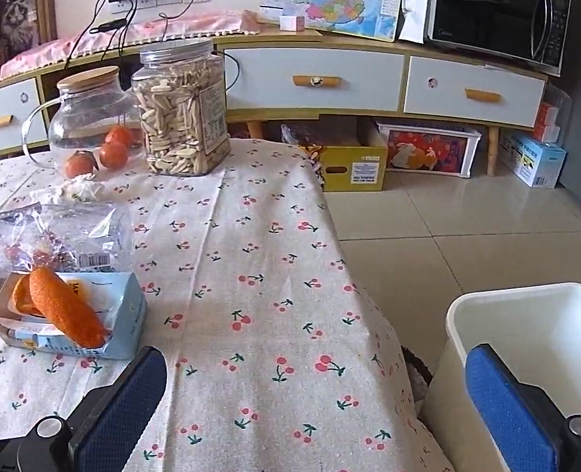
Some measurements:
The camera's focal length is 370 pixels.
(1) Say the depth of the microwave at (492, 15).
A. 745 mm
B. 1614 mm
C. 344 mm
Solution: A.
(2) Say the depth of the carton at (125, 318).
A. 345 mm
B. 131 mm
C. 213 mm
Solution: C.
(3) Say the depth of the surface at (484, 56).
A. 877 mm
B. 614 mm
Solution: A.
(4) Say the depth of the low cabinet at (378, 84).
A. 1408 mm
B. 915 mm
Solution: B.
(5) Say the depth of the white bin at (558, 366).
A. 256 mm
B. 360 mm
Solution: B.
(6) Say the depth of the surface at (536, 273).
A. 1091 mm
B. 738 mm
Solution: B.
